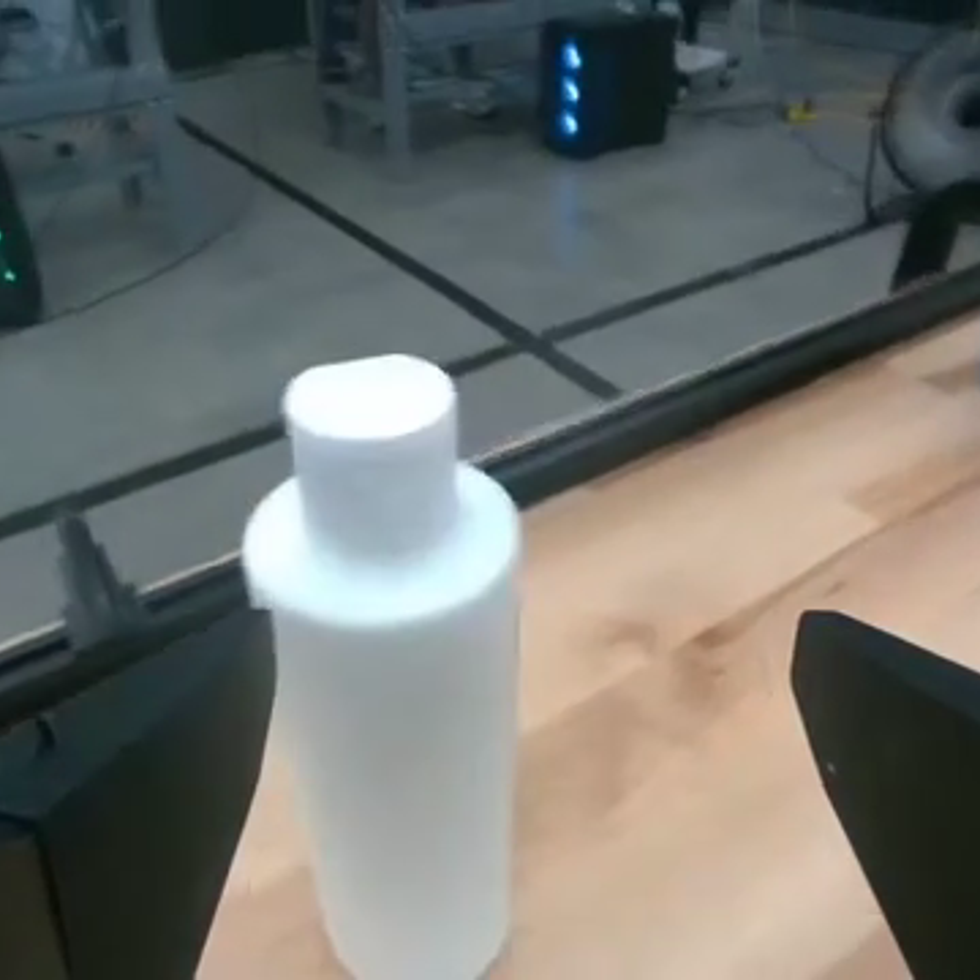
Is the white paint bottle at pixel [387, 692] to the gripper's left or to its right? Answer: left
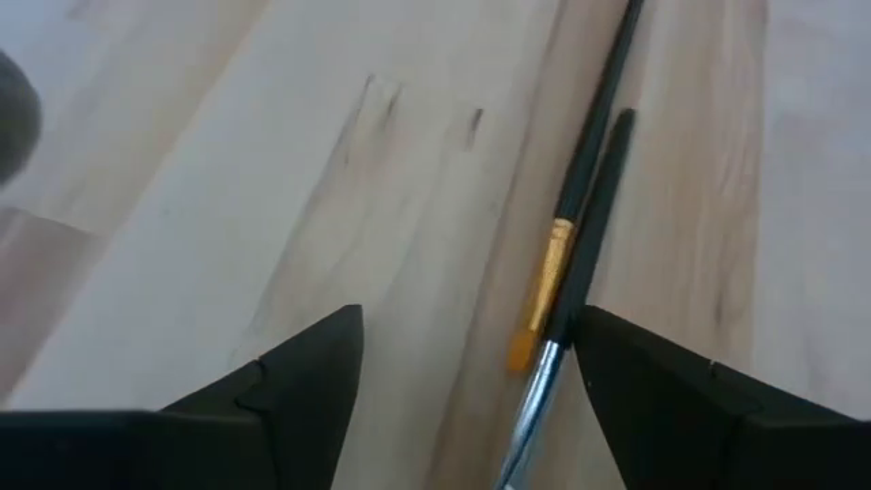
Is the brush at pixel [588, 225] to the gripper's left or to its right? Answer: right
